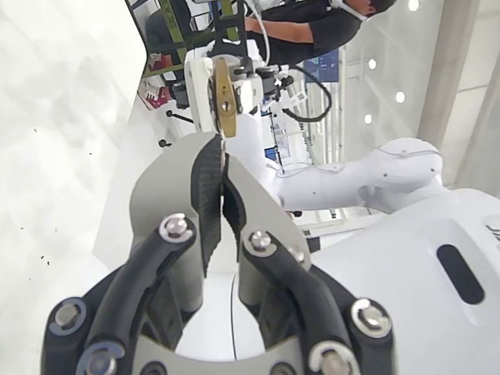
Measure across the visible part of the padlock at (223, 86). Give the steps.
Physical size ≈ 5.5 cm
Edge pixels: (221, 57), (229, 137)
Size in the image = √((229 - 221)² + (137 - 57)²) = 80 px
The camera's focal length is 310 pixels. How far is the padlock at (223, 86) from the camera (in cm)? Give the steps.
Depth = focal length · physical size / size in the image = 310 · 5.5 / 80 = 21.3 cm
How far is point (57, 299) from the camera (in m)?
0.288
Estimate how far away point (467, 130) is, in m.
3.960
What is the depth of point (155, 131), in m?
2.381
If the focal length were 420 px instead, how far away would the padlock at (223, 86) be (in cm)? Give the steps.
Depth = focal length · physical size / size in the image = 420 · 5.5 / 80 = 28.9 cm
